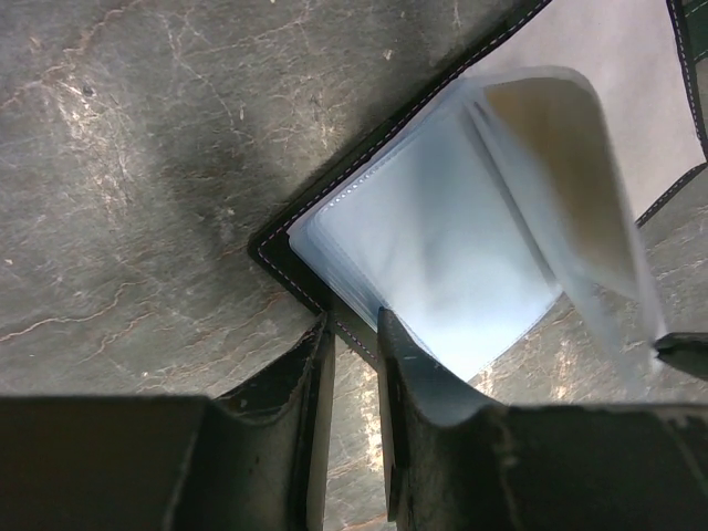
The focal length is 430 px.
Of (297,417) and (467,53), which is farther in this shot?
(467,53)

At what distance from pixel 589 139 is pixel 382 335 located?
0.09 meters

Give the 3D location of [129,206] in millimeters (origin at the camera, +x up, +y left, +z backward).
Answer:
(16, 63, -117)

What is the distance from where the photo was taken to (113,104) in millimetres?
106

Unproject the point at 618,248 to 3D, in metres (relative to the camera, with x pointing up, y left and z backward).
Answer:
(0.007, -0.096, -0.159)

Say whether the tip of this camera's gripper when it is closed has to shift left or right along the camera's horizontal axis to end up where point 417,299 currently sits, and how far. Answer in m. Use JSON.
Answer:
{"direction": "right", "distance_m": 0.022}

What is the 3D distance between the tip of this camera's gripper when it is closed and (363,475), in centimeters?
8.5

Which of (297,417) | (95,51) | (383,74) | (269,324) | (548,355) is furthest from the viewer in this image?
(548,355)

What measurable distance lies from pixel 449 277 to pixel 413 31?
0.08 metres

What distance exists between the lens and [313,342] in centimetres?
11.2

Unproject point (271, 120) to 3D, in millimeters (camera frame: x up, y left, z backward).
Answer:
(41, 25, -120)

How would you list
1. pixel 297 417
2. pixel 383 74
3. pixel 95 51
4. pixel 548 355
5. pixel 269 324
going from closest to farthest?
pixel 297 417 < pixel 95 51 < pixel 383 74 < pixel 269 324 < pixel 548 355

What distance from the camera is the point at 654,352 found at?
12.3 centimetres

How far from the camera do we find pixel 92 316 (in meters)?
0.13

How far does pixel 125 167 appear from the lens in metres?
0.11

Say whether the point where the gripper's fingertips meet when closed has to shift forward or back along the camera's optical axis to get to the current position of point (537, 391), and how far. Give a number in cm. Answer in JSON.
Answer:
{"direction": "forward", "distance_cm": 5.8}

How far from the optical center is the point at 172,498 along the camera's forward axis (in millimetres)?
29

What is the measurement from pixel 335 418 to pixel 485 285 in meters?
0.08

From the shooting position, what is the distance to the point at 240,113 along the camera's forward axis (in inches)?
4.58

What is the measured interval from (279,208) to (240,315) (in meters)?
0.04

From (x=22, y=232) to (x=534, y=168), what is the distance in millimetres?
149

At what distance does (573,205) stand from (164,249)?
0.13m

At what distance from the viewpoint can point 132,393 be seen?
0.14 meters

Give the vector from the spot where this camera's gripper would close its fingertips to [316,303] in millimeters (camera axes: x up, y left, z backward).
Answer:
(7, 13, 4)

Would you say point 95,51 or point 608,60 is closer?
point 95,51

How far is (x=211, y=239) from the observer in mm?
128
